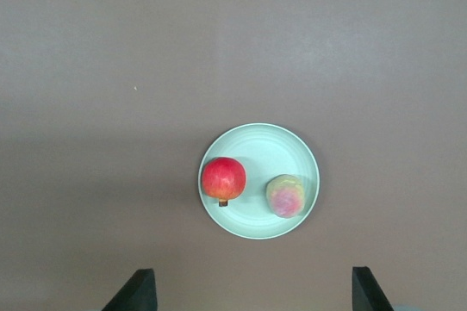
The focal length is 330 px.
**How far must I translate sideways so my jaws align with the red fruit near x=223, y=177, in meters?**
0.075 meters to the left.

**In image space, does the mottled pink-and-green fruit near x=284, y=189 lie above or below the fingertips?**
Above.

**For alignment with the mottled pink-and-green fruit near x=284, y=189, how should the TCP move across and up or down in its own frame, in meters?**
0.030 meters to the right and 0.054 meters down.

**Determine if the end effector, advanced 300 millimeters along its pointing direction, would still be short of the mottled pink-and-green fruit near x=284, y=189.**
Yes.

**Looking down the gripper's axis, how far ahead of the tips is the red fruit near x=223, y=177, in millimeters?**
Around 408 millimeters.

